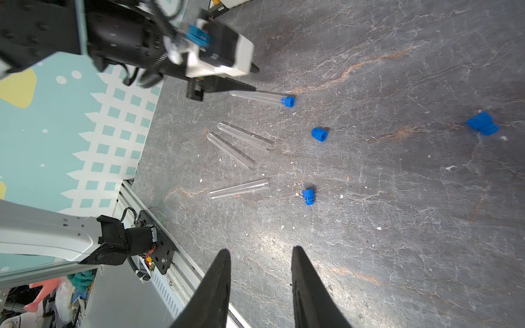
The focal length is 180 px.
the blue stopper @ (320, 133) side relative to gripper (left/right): right
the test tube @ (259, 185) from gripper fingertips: 9.2 inches
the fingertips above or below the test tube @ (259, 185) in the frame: below
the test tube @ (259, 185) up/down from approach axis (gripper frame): down: 3.9 inches
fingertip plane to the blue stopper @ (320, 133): 7.6 inches
